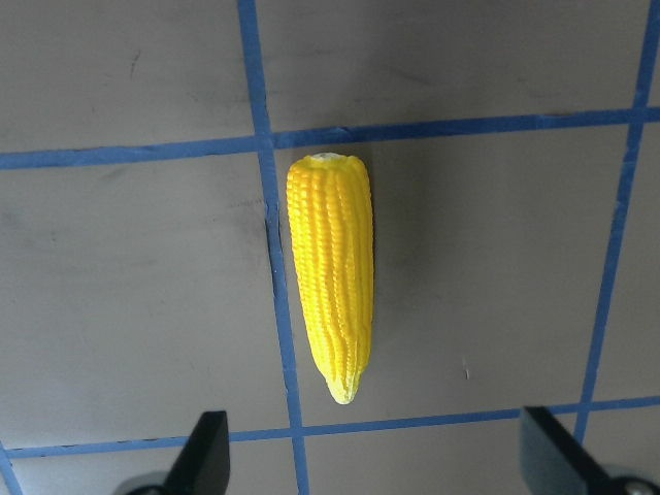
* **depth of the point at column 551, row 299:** 35.2 centimeters
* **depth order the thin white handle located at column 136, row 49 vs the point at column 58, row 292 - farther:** thin white handle not found
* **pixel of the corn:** column 332, row 273
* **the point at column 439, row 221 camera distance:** 32.3 centimeters
